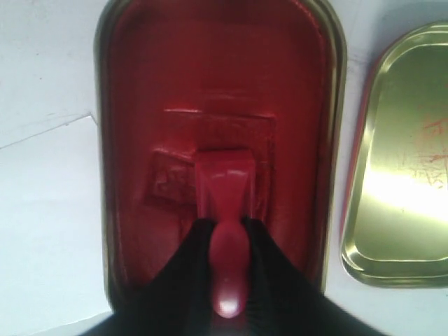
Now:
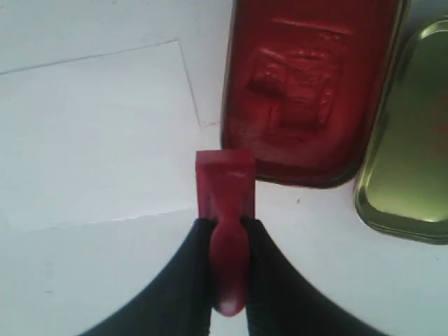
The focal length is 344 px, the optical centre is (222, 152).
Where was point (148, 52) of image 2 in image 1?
[55, 137]
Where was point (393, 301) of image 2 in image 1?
out of view
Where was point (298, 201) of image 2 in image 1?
hidden
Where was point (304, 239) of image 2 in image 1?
hidden
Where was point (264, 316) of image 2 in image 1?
on the gripper
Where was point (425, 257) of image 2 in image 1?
[435, 297]
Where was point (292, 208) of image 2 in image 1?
hidden
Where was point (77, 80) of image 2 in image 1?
out of view
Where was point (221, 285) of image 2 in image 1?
moved
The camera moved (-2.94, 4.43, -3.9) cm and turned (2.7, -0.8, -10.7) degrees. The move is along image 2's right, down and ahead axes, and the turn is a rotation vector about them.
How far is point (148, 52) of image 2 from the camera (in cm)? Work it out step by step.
Match in image 1: (55, 137)
Lens distortion: small
Corrected for the turn = (55, 137) rotated by (-2.7, 0.8, 10.7) degrees = (65, 123)
Parallax in x = 65 - 148 = -83 px
Pixels from centre = 65 - 222 = -157 px
Depth = (focal length · move right - pixels from centre · move ahead) / parallax = (344 · (-2.94) - (-157) · (-3.9)) / (-83) = (-1011.36 - 612.3) / (-83) = -1623.66 / (-83) = 19.6 cm
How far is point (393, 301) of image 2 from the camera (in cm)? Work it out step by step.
Match in image 1: out of view, so can't triangulate
Depth ≈ 24.9 cm
